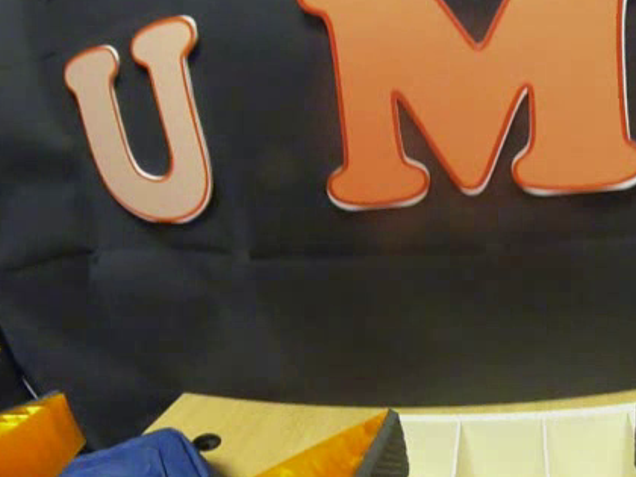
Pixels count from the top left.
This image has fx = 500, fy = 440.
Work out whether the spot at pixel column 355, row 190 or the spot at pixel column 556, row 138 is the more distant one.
spot at pixel column 355, row 190
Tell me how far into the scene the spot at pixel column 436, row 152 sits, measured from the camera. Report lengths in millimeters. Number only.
499
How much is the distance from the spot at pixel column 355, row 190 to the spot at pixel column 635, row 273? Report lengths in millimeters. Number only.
350
